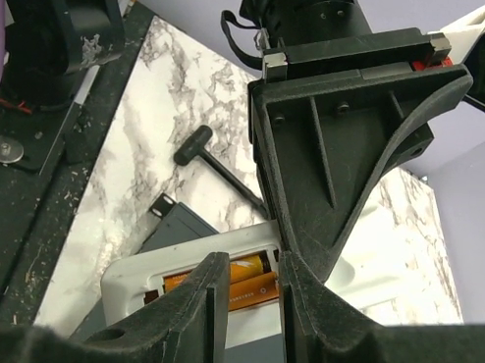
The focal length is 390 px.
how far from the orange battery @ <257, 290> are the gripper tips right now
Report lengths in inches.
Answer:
0.6 inches
